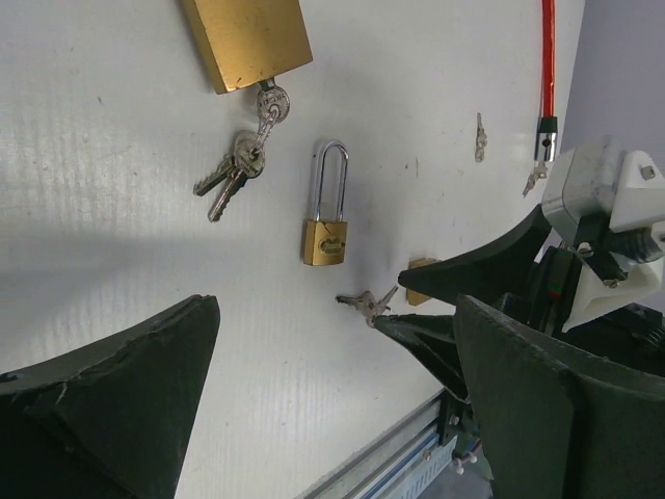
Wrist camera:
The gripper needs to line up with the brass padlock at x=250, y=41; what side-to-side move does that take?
0.036 metres to the left
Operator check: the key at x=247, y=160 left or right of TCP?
Left
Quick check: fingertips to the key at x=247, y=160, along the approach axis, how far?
~0.076 metres
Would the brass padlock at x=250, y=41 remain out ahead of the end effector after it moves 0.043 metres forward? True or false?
True
